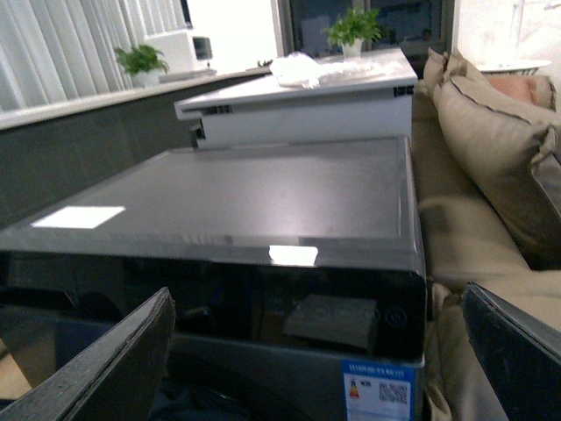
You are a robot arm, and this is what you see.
Estimate depth: the spot at (299, 206). Reply in plain English.
=> The depth is 18.0 inches.
What's the distance from my viewpoint to the spot at (105, 380)? Reply in plain English.
=> Somewhere near 2.7 inches.
Let me know whether the dark control panel at (334, 320) is farther from the camera than 22 inches. (yes/no)
=> no
Estimate how far from the lens the spot at (448, 398) is. Reply in plain English.
=> Looks like 14.9 inches.
Report the depth value at the spot at (528, 342). Reply in plain English.
=> Maybe 3.0 inches.
